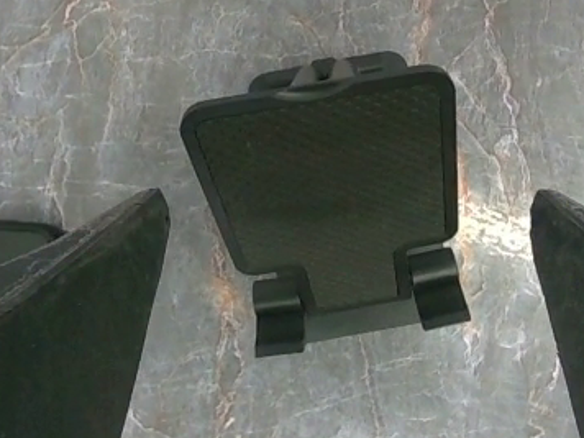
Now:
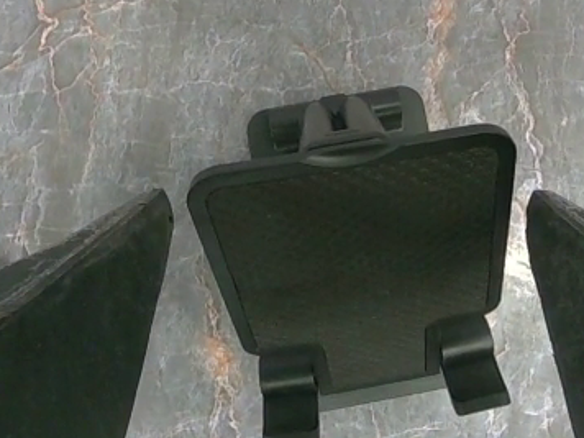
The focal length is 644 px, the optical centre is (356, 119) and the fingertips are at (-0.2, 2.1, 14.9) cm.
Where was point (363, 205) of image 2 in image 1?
[327, 137]
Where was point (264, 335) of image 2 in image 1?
[253, 255]
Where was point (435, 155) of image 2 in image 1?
[385, 91]
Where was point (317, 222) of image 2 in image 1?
[289, 152]
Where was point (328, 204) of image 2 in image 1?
[297, 136]
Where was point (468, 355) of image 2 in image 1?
[435, 281]
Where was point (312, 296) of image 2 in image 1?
[291, 220]
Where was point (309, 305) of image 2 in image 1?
[289, 229]
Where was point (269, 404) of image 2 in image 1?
[261, 322]
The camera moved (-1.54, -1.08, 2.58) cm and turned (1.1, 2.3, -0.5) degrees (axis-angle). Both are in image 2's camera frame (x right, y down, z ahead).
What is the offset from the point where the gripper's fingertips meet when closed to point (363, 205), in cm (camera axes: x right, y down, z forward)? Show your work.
Match in image 1: (327, 137)
Lens distortion: small
Without the rotation = (327, 137) rotated by (-1.1, -2.3, 0.5) degrees = (301, 149)
Disparity in x = 301 - 363 = -62 px
Pixels from centre = 301 - 356 = -55 px
Depth = (focal length * move right - pixels from centre * move ahead) / disparity = (644 * (-1.54) - (-55) * 2.58) / (-62) = (-991.76 - (-141.9)) / (-62) = -849.86 / (-62) = 13.7 cm
Right of the camera = (x - centre x) * depth / focal length = (363 - 356) * 13.7 / 644 = 0.1 cm
Down from the camera = (y - centre y) * depth / focal length = (205 - 119) * 13.7 / 644 = 1.8 cm
Offset = (right, down, depth) - fingertips = (0.1, 1.8, 13.7) - (-0.2, 2.1, 14.9) = (0.3, -0.3, -1.2) cm
Between the fingers? maybe
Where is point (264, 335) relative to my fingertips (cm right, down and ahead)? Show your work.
Match in image 1: (253, 255)
Lens distortion: small
Without the rotation = (253, 255) rotated by (-1.1, -2.3, 0.5) degrees = (225, 268)
Disparity in y = 268 - 335 = -67 px
Pixels from centre = 268 - 119 = 149 px
Depth = (focal length * move down - pixels from centre * move ahead) / disparity = (644 * (-1.08) - 149 * 2.58) / (-67) = (-695.52 - 384.42) / (-67) = -1079.94 / (-67) = 16.1 cm
Right of the camera = (x - centre x) * depth / focal length = (264 - 356) * 16.1 / 644 = -2.3 cm
Down from the camera = (y - centre y) * depth / focal length = (335 - 119) * 16.1 / 644 = 5.4 cm
Offset = (right, down, depth) - fingertips = (-2.3, 5.4, 16.1) - (-0.2, 2.1, 14.9) = (-2.1, 3.3, 1.2) cm
Between the fingers? no
